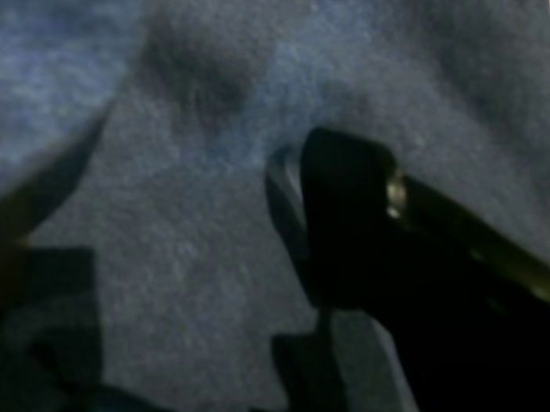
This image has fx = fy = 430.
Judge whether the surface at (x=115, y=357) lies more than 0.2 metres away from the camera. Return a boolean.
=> False
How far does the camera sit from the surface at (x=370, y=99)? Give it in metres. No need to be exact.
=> Roughly 0.12 metres.
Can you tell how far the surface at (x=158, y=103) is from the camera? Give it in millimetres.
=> Roughly 99 millimetres.
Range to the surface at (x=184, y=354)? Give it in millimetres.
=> Roughly 100 millimetres.
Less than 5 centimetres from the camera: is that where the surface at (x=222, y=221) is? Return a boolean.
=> False
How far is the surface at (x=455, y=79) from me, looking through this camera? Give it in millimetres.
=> Roughly 138 millimetres.
